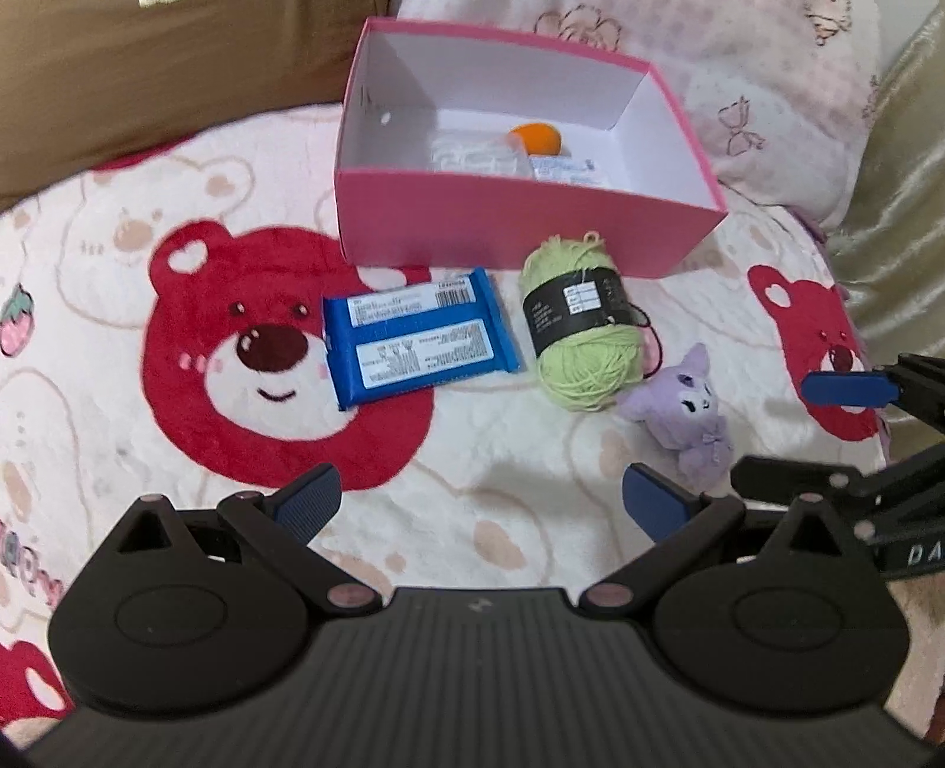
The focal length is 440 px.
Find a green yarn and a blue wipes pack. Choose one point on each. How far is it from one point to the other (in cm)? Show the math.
Green yarn: at (589, 366), depth ≈ 26.9 cm
Blue wipes pack: at (424, 334), depth ≈ 30.1 cm
Offset across the image ≈ 10.8 cm
Depth offset = 30.1 - 26.9 = 3.2 cm
Distance = sqrt(offset across the image^2 + depth offset^2) = sqrt(10.8^2 + 3.2^2) = 11.3 cm
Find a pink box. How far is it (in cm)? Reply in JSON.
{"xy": [421, 78], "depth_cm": 36.4}
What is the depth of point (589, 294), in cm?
27.7
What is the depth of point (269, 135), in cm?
35.3
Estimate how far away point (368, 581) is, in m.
0.244
